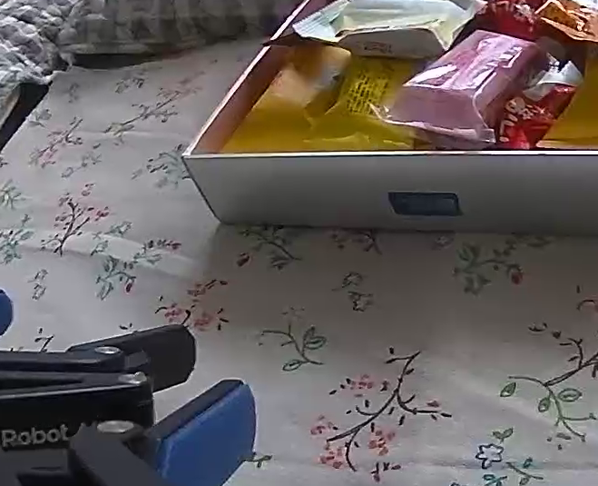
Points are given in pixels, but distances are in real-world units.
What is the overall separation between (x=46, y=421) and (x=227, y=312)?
0.189 metres

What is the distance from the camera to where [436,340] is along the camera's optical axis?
0.261 meters

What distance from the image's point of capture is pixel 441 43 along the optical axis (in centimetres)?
30.7

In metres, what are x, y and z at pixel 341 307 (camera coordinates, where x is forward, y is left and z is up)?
(0.297, -0.018, -0.028)

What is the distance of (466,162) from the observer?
26.3 cm

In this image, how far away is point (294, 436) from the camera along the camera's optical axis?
259 millimetres

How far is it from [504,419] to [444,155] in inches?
4.23

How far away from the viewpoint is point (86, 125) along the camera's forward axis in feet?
1.648

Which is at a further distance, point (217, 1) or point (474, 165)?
point (217, 1)

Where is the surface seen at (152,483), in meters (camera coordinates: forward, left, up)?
(0.078, 0.019, -0.029)

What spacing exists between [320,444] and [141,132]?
0.288 m

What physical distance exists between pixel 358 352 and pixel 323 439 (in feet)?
0.135

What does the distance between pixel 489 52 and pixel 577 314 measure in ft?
0.417

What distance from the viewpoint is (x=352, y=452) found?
242mm

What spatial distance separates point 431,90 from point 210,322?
0.147 m

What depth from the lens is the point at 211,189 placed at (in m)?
0.346

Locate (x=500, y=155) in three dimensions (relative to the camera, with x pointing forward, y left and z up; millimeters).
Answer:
(255, -78, 34)

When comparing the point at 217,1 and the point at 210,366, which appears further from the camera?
the point at 217,1

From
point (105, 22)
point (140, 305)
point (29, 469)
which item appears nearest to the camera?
point (29, 469)

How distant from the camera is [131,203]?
1.349 feet

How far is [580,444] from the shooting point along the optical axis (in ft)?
0.681

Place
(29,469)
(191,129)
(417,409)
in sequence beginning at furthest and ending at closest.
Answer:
(191,129)
(417,409)
(29,469)

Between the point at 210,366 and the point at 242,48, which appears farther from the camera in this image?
the point at 242,48
